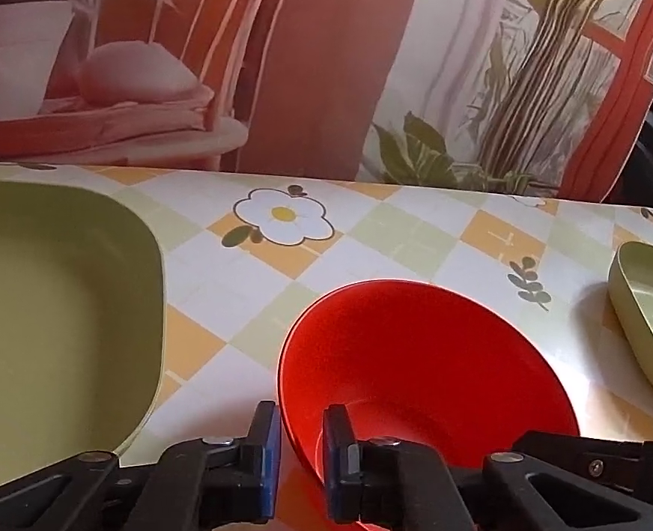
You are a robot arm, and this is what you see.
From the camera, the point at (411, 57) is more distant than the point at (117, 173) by 147 mm.
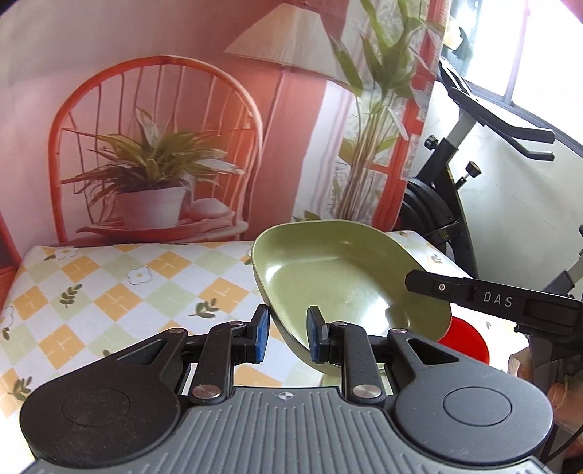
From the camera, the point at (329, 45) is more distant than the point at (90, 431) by 396 mm.
